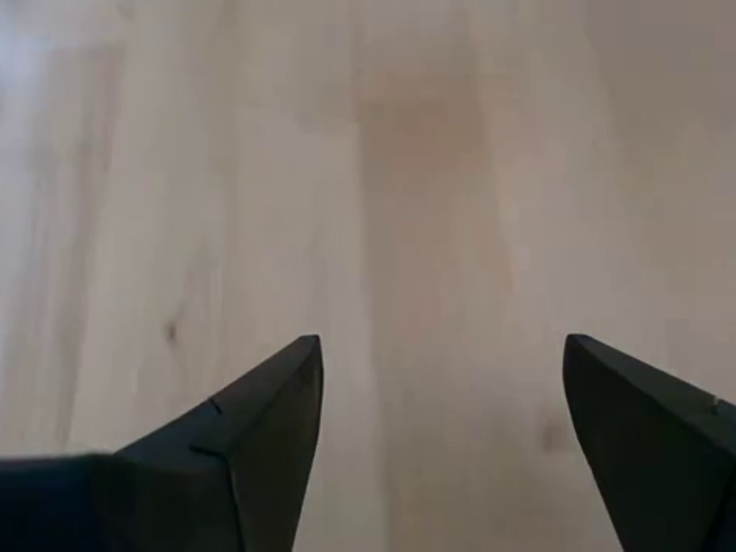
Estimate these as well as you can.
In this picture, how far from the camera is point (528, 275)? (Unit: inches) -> About 6.3 inches.
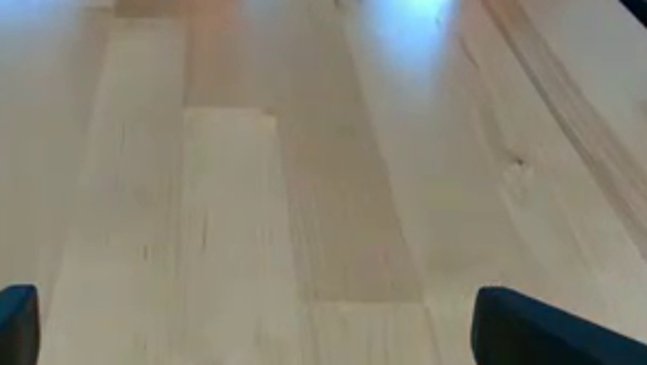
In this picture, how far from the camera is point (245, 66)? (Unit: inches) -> About 15.6 inches.
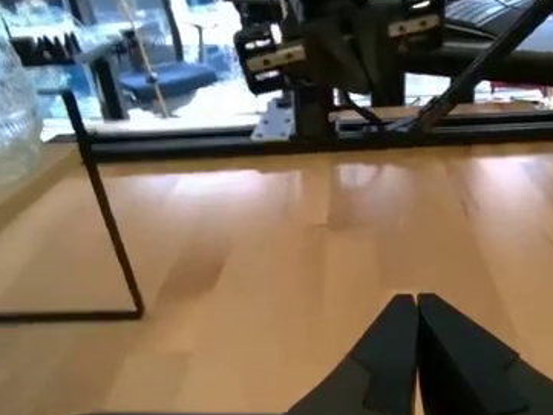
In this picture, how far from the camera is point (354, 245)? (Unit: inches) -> About 18.1 inches.
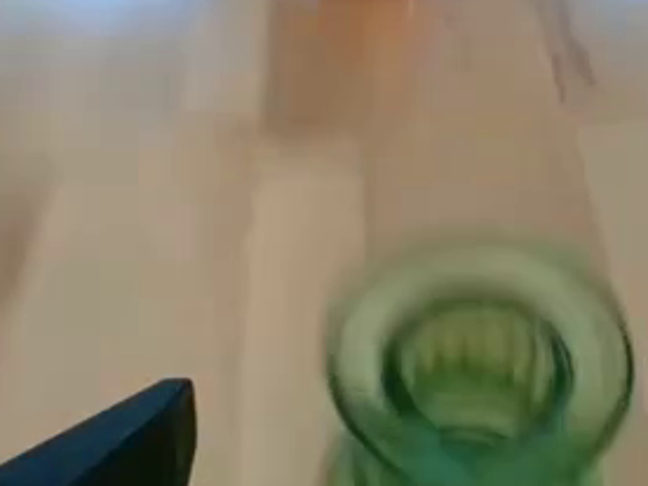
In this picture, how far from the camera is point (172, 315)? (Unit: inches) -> About 11.7 inches.
